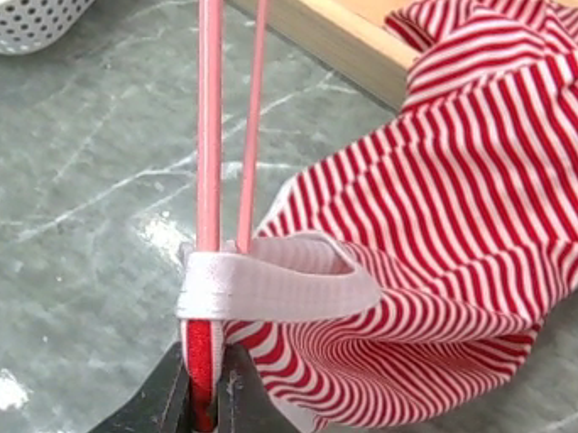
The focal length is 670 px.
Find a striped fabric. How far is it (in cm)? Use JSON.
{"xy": [492, 197], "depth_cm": 39.0}
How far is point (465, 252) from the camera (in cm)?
38.8
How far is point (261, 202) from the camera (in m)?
0.478
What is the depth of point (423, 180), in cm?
40.7
